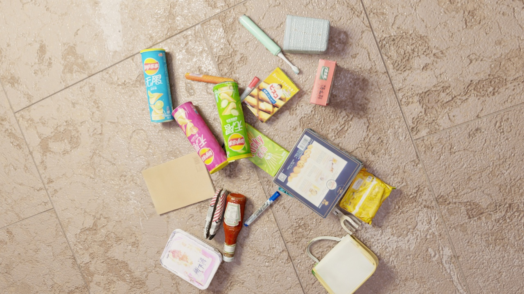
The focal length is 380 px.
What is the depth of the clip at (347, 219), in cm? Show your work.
Edges: (334, 207), (357, 229)
Real span across the line of sight ~ 9.0 cm
Span in pixels = sqrt((357 - 334)**2 + (229 - 207)**2) = 32 px
Depth = focal length * real span / span in pixels = 380 * 9.0 / 32 = 106.9 cm
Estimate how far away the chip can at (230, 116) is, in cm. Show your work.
Edges: (223, 82), (239, 159)
Real span across the line of sight ~ 21.9 cm
Span in pixels = sqrt((239 - 223)**2 + (159 - 82)**2) = 79 px
Depth = focal length * real span / span in pixels = 380 * 21.9 / 79 = 105.3 cm
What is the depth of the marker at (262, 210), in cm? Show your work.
Edges: (244, 225), (279, 192)
Real span across the line of sight ~ 14.2 cm
Span in pixels = sqrt((279 - 244)**2 + (225 - 192)**2) = 48 px
Depth = focal length * real span / span in pixels = 380 * 14.2 / 48 = 112.4 cm
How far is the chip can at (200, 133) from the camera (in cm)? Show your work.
Edges: (180, 104), (222, 168)
Real span across the line of sight ~ 22.0 cm
Span in pixels = sqrt((222 - 180)**2 + (168 - 104)**2) = 77 px
Depth = focal length * real span / span in pixels = 380 * 22.0 / 77 = 108.6 cm
